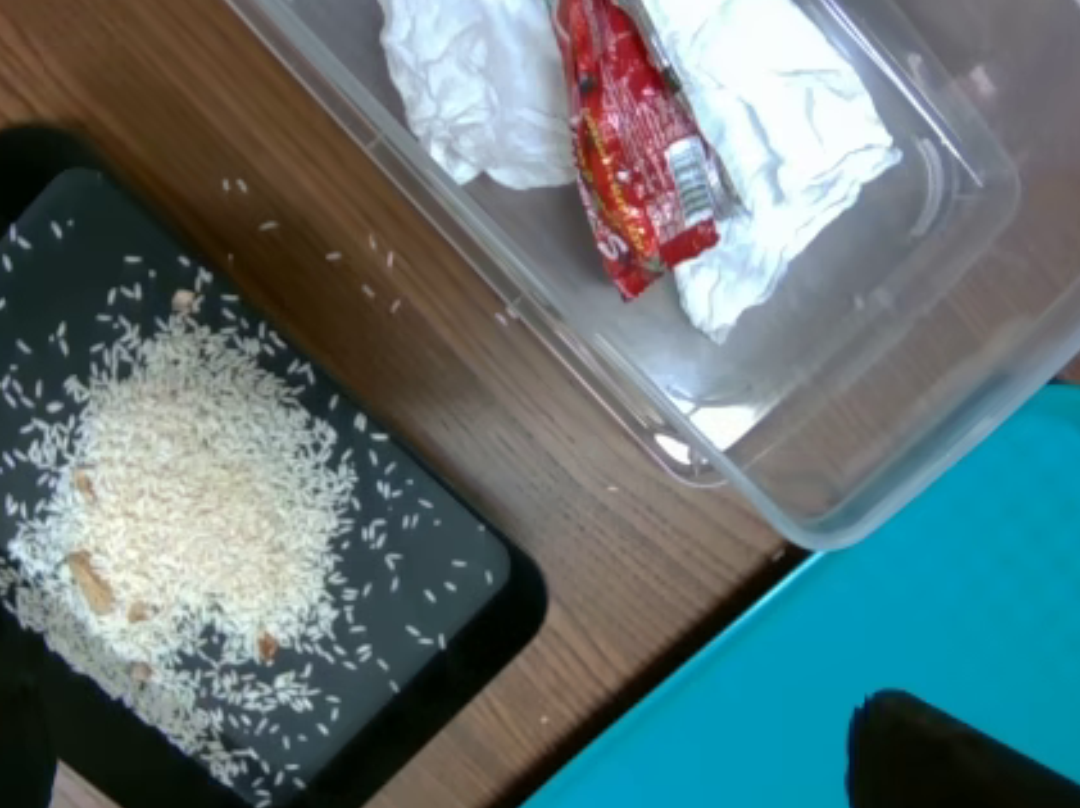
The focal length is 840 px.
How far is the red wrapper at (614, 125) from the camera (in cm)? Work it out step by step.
True span ≈ 4.2 cm
Opposite edges: (574, 134), (685, 112)
Span in the image = sqrt((685 - 574)^2 + (134 - 112)^2) = 113 px
Depth = focal length * true span / span in the image = 840 * 4.2 / 113 = 31.2 cm
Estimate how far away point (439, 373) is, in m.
0.353
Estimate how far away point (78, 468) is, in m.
0.346
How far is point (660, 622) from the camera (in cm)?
37.6
